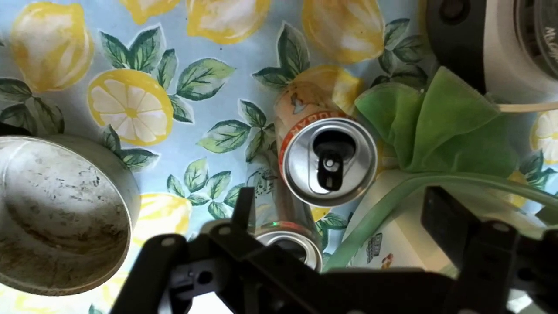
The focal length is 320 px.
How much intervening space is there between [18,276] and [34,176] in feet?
0.328

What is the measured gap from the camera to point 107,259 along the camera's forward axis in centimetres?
34.0

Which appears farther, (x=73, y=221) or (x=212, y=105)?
(x=73, y=221)

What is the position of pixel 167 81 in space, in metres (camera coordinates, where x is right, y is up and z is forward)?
(-0.107, 0.073, 0.301)

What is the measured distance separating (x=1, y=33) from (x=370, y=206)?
370 millimetres

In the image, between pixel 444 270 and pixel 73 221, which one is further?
pixel 73 221

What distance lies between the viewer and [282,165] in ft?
0.578

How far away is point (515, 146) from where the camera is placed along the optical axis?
0.341 meters

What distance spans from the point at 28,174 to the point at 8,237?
0.237 ft

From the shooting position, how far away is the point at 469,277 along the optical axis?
84 mm

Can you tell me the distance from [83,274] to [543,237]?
15.06 inches

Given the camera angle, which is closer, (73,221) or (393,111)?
(393,111)

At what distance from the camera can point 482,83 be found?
0.291 m

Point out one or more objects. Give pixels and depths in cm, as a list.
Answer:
- green cloth (436, 121): 28.4 cm
- silver can (301, 218): 21.0 cm
- pot (65, 218): 34.8 cm

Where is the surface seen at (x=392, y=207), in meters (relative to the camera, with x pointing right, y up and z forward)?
(0.093, -0.040, 0.267)

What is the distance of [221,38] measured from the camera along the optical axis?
289 mm

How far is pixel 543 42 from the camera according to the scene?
0.777 ft

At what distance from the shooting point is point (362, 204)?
340mm
